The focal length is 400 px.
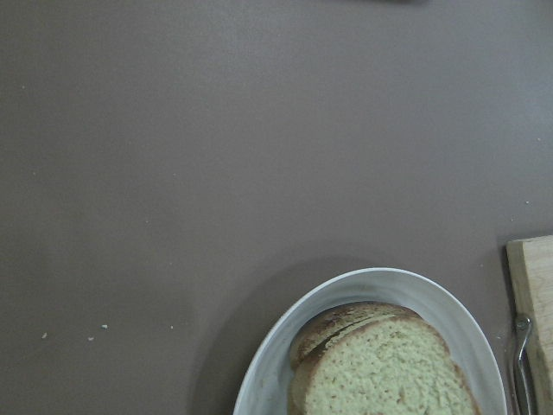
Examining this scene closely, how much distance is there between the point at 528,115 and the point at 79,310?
0.416m

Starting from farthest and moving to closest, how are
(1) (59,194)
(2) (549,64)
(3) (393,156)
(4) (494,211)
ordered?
(2) (549,64)
(4) (494,211)
(3) (393,156)
(1) (59,194)

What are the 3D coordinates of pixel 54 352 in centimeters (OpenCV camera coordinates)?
(-11.6, 7.4, 20.8)

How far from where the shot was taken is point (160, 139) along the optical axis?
0.246 m

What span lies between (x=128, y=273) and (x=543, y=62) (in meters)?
0.446

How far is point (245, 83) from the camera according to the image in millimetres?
275

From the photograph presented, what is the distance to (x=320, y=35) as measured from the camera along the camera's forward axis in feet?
1.005

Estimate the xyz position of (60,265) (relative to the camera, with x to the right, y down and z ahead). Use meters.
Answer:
(-0.116, 0.030, 0.215)

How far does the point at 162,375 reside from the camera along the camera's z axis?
22.6cm

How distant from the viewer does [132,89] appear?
0.803 ft

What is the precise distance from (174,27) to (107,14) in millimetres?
40

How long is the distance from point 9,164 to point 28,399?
121 millimetres

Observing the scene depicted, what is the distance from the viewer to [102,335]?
0.714 feet

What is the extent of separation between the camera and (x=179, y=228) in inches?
9.55

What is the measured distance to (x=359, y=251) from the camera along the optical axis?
0.290 metres

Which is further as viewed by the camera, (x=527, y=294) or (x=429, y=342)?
(x=527, y=294)

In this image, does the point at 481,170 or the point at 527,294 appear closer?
the point at 527,294

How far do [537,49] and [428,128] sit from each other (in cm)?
19.0

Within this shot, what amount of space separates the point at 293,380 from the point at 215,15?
24.2 centimetres

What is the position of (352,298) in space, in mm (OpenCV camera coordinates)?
(50, 59, 267)

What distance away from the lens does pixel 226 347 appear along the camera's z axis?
0.242 metres

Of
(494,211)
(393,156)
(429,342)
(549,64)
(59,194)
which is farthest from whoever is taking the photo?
(549,64)

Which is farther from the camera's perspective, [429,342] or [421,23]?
[421,23]
